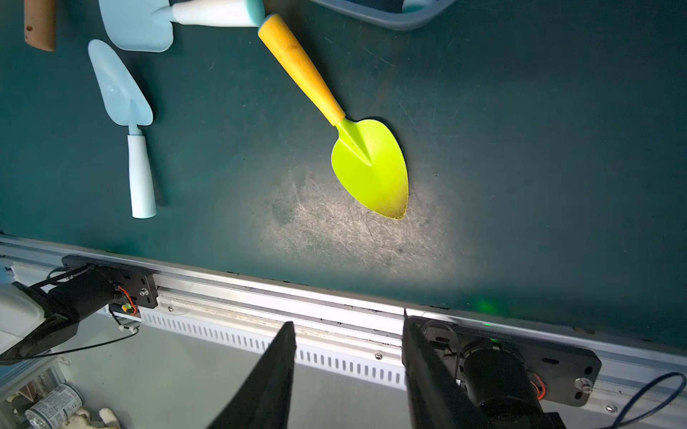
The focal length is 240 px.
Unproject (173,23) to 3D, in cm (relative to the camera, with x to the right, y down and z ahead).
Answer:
(-18.9, -18.6, 26.6)

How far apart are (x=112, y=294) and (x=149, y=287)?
0.252 ft

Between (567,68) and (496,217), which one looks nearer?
(567,68)

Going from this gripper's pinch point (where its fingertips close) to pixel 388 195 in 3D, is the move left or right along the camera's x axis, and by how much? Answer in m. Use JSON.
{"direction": "right", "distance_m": 0.042}

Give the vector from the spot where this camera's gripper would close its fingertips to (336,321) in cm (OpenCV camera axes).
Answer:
(-1.4, 10.1, 23.7)

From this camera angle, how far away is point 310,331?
13.66 inches

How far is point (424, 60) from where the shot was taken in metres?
0.219

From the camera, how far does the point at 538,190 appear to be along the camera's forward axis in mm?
227

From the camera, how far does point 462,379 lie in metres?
0.283

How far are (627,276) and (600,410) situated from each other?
0.161 meters

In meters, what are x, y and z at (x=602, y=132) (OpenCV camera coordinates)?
(0.219, -0.055, 0.203)

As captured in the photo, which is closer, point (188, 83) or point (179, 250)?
point (188, 83)

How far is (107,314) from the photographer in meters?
0.462

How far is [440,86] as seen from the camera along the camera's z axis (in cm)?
22.2

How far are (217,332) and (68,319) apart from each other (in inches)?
7.93

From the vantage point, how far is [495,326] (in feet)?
0.900

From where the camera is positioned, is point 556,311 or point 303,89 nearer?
point 303,89

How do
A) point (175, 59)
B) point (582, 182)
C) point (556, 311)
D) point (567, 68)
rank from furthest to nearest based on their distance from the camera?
point (175, 59) → point (556, 311) → point (582, 182) → point (567, 68)

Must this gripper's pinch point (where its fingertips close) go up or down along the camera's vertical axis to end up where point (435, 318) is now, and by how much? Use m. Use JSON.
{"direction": "down", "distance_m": 0.080}

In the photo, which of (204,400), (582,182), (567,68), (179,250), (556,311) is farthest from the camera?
(204,400)

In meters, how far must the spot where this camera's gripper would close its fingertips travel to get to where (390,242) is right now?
0.192

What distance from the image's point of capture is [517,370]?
0.267 meters

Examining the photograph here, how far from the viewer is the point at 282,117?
0.267 meters

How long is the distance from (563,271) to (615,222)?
59 mm

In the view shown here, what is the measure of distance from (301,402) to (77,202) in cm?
48.0

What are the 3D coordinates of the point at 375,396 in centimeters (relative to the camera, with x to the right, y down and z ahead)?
(4.8, 26.5, 35.4)

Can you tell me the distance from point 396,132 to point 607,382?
1.124 ft
